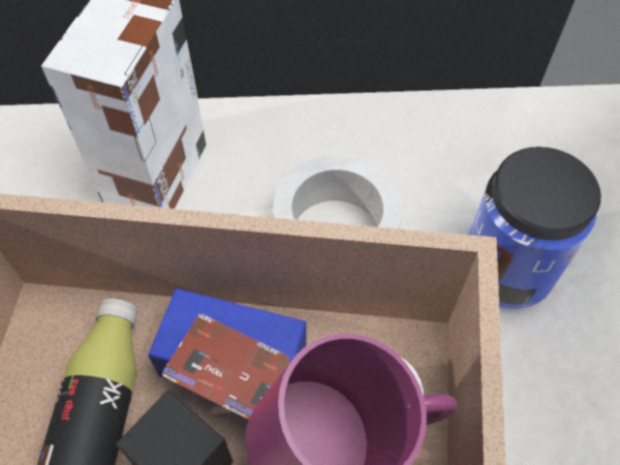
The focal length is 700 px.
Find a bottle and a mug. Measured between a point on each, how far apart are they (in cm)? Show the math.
Bottle: at (95, 392), depth ≈ 48.8 cm
Mug: at (343, 408), depth ≈ 46.2 cm
Offset across the image ≈ 17.2 cm
Depth offset = 48.8 - 46.2 = 2.6 cm
Straight-line distance = √(offset across the image² + depth offset²) = √(17.2² + 2.6²) = 17.4 cm
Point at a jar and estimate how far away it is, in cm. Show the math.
Pixel: (536, 220)
Edge pixels: (482, 194), (574, 256)
Apparent size = √((574 - 482)² + (256 - 194)²) = 111 px
Physical size ≈ 8.0 cm
Depth = focal length · physical size / apparent size = 700 · 8.0 / 111 = 50.5 cm
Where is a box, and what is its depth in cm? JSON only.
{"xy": [130, 99], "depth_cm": 48.8}
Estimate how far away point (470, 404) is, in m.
0.452
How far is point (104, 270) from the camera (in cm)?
55.4
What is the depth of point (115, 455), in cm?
48.9
